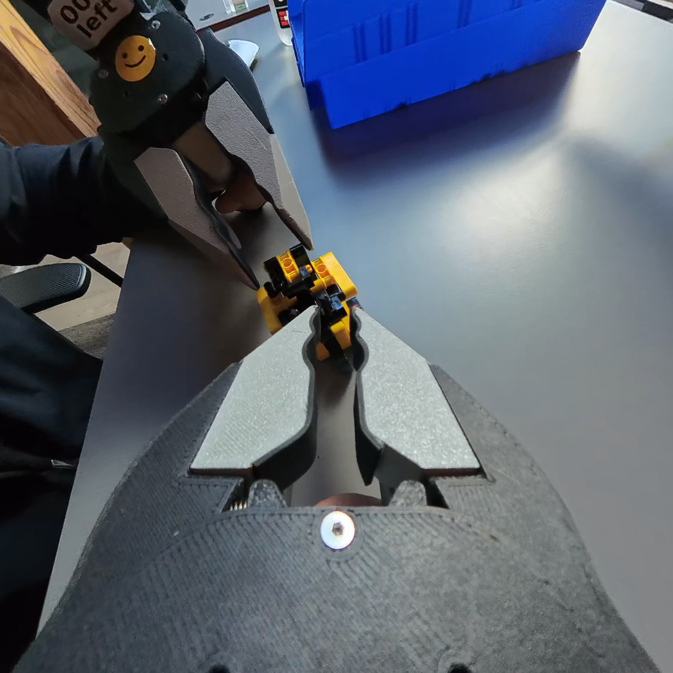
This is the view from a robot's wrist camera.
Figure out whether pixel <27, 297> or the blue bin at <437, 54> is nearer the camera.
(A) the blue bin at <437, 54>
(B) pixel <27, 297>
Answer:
A
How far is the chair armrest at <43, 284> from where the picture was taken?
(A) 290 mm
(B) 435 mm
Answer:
B
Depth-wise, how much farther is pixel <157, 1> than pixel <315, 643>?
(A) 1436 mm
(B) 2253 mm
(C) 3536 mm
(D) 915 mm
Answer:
C
